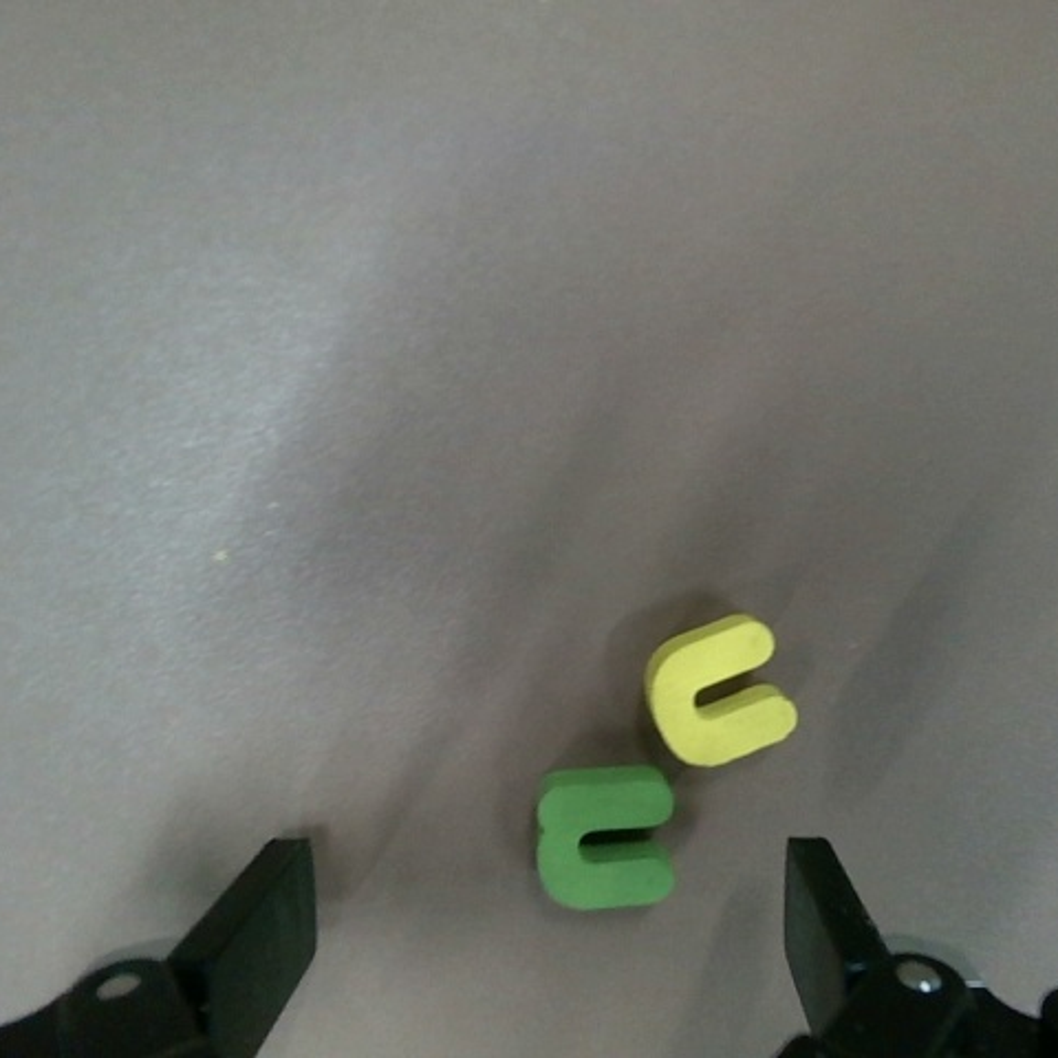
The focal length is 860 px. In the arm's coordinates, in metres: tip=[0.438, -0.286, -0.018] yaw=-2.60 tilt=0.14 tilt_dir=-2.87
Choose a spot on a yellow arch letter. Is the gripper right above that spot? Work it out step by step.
Yellow arch letter: at (675, 693)
Spot straight below the gripper: (550, 861)
Gap right in the image ~ 0.022 m
Gap up in the image ~ 0.037 m
Image right, in the arm's axes = (cos(yaw), sin(yaw)) = (cos(-2.60), sin(-2.60)) = (-0.857, -0.516)
Image up, in the arm's axes = (-sin(yaw), cos(yaw)) = (0.516, -0.857)
Move = gap right * image right + gap up * image up = 0.022 * (-0.857, -0.516) + 0.037 * (0.516, -0.857) = (0.000, -0.043) m
New position = tip + move = (0.438, -0.286) + (0.000, -0.043) = (0.438, -0.329) m
Distance to move = sqrt(0.000**2 + (-0.043)**2) = 0.043 m
Lined up (within 0.02 m)? 0.043 >= 0.02, so no
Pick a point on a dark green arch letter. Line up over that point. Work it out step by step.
Dark green arch letter: at (563, 845)
Spot straight below the gripper: (550, 861)
Gap right in the image ~ 0.002 m
Gap up in the image ~ 0.011 m
Image right, in the arm's axes = (cos(yaw), sin(yaw)) = (cos(-2.60), sin(-2.60)) = (-0.857, -0.516)
Image up, in the arm's axes = (-sin(yaw), cos(yaw)) = (0.516, -0.857)
Move = gap right * image right + gap up * image up = 0.002 * (-0.857, -0.516) + 0.011 * (0.516, -0.857) = (0.004, -0.010) m
New position = tip + move = (0.438, -0.286) + (0.004, -0.010) = (0.442, -0.296) m
Distance to move = sqrt(0.004**2 + (-0.010)**2) = 0.011 m
Already lined up (within 0.02 m)? 0.011 < 0.02, so yes
